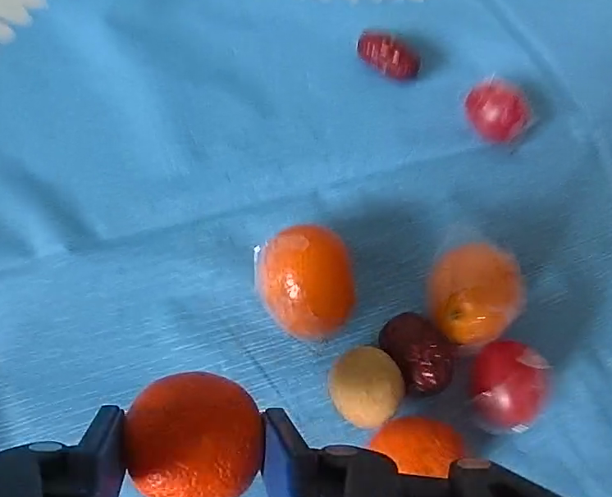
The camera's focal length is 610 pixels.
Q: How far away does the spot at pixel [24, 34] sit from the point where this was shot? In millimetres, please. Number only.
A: 276
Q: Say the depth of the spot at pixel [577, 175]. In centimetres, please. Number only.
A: 29.2
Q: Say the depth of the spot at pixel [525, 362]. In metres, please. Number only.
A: 0.211
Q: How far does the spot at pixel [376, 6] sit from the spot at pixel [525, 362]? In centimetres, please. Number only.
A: 21.3
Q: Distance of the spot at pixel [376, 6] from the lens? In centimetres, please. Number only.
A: 32.6
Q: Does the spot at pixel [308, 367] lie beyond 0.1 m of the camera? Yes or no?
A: Yes.
